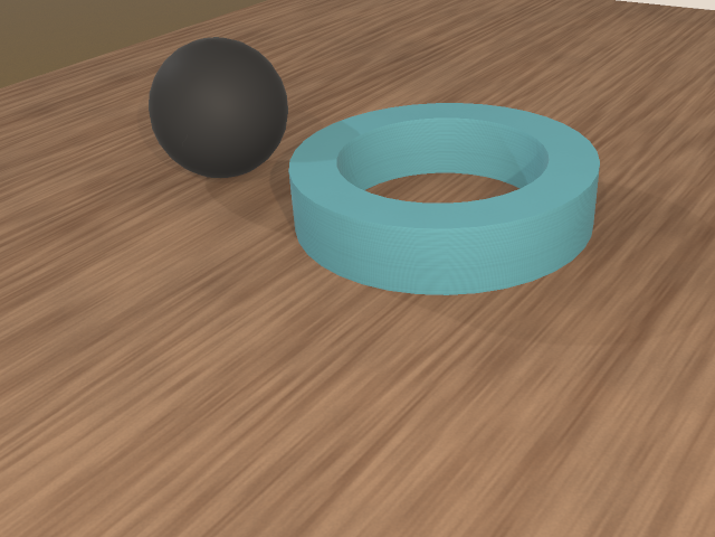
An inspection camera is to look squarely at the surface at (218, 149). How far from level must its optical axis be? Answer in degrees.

13

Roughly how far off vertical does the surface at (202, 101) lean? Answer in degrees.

27

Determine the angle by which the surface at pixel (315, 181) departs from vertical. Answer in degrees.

90

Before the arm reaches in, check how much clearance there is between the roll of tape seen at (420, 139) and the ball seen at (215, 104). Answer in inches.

0.7

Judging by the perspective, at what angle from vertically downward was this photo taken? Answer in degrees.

59

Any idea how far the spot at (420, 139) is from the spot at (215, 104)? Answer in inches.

3.3

